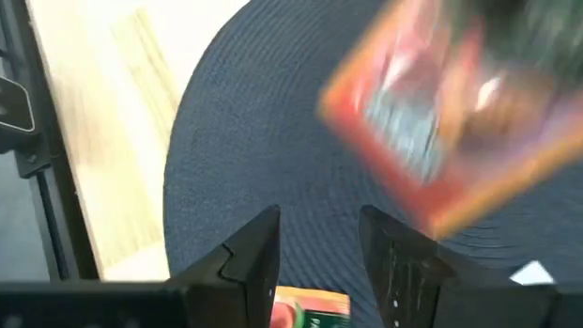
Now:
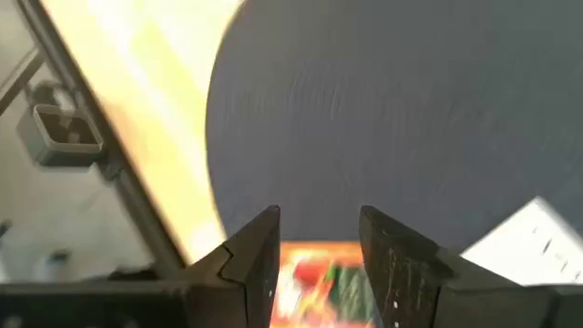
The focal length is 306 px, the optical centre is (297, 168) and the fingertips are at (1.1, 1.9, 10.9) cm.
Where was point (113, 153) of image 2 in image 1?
[46, 143]
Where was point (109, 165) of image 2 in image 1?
[34, 156]
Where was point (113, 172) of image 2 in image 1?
[36, 165]
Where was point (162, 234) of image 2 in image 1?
[82, 257]
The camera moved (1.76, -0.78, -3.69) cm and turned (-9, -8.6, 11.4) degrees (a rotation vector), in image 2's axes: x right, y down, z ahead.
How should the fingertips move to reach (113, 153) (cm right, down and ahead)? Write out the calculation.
Match in image 1: (46, 143)
Lens distortion: small
Corrected for the turn = (46, 143) rotated by (9, 8.6, -11.4) degrees = (108, 141)
Parallax in y = 141 - 153 = -12 px
Pixels from centre = 141 - 168 = -27 px
Depth = (focal length * move down - pixels from centre * move ahead) / parallax = (306 * (-0.78) - (-27) * (-3.69)) / (-12) = (-238.68 - 99.63) / (-12) = -338.31 / (-12) = 28.2 cm
Right of the camera = (x - centre x) * depth / focal length = (113 - 297) * 28.2 / 306 = -17.0 cm
Down from the camera = (y - centre y) * depth / focal length = (153 - 168) * 28.2 / 306 = -1.4 cm
From the fingertips = (right, down, depth) - fingertips = (-17.0, -1.4, 28.2) - (1.1, 1.9, 10.9) = (-18.1, -3.3, 17.3) cm
Is that point where the fingertips would close? no
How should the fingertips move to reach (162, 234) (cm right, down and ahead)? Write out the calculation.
Match in image 1: (82, 257)
Lens distortion: small
Corrected for the turn = (82, 257) rotated by (9, 8.6, -11.4) degrees = (165, 233)
Parallax in x = 165 - 162 = 3 px, too small to triangulate
Depth ~ 26.4 cm
Right of the camera = (x - centre x) * depth / focal length = (162 - 297) * 26.4 / 306 = -11.6 cm
Down from the camera = (y - centre y) * depth / focal length = (234 - 168) * 26.4 / 306 = 5.7 cm
From the fingertips = (right, down, depth) - fingertips = (-11.6, 5.7, 26.4) - (1.1, 1.9, 10.9) = (-12.7, 3.8, 15.5) cm
Is that point where the fingertips would close? no
